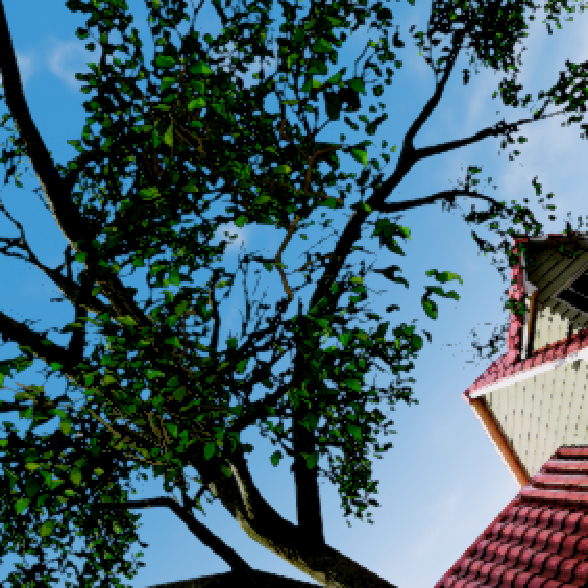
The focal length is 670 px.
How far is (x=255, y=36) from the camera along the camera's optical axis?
1422cm

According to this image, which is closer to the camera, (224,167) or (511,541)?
(224,167)

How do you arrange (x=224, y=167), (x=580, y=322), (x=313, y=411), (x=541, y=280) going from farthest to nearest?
(x=541, y=280) → (x=580, y=322) → (x=224, y=167) → (x=313, y=411)

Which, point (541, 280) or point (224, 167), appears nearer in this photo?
point (224, 167)

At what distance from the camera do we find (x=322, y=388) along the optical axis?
5.76 meters

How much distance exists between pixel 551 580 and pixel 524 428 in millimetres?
5651

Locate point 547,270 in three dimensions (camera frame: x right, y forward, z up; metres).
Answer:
(5.68, 14.28, 0.50)

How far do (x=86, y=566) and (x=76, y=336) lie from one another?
4303mm

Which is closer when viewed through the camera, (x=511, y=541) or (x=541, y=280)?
(x=511, y=541)

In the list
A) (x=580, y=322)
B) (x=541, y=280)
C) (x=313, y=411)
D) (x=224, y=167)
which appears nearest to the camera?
(x=313, y=411)

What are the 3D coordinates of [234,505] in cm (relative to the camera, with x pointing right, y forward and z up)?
(-81, 966, -311)

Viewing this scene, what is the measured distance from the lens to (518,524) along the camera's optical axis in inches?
534

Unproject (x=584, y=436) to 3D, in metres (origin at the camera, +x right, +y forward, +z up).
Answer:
(6.74, 14.29, -3.32)

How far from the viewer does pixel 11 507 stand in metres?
11.9

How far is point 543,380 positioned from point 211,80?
9.33 m

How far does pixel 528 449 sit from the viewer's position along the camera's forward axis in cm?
1664

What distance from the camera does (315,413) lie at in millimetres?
5985

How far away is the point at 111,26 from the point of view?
9.35 metres

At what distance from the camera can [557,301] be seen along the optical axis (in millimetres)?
13580

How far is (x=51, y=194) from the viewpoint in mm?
11164

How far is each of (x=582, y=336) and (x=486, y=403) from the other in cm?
486

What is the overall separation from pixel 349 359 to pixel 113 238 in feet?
6.54

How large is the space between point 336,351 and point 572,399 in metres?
10.9
